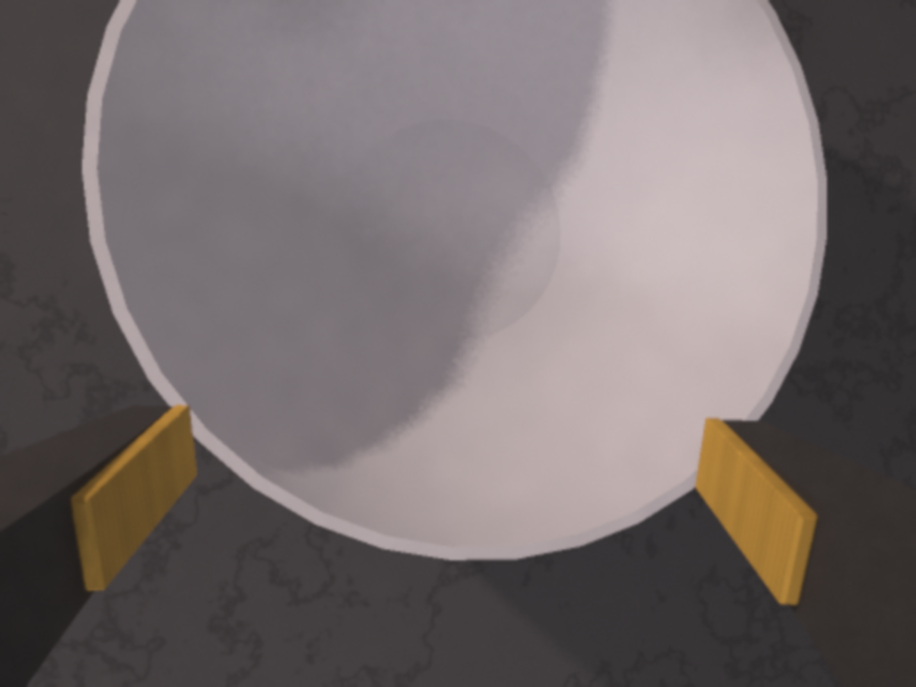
What's the left-right, up-down, front-back correction to get the jaws on the bowl seen at [457, 249]?
=> Right: 0.2 centimeters, up: 1.6 centimeters and forward: 11.9 centimeters
What's the left-right, up-down, front-back correction to get the jaws on the spot at [8, 303]?
A: left: 13.6 centimeters, up: 0.3 centimeters and forward: 9.1 centimeters
B: right: 13.6 centimeters, up: 0.3 centimeters and forward: 9.1 centimeters
=> A
What's the left-right, up-down, front-back correction to get the jaws on the spot at [444, 686]?
A: left: 0.3 centimeters, down: 12.4 centimeters and forward: 7.2 centimeters
B: left: 0.3 centimeters, up: 12.4 centimeters and forward: 7.2 centimeters
=> A
Should the TCP slide left or right to align with the spot at [859, 360]?
A: left
B: right
=> B
How far is the spot at [859, 360] beyond where the jaws currently end, along the gripper axis?
A: 13.9 centimeters
B: 8.9 centimeters
C: 5.7 centimeters
=> A
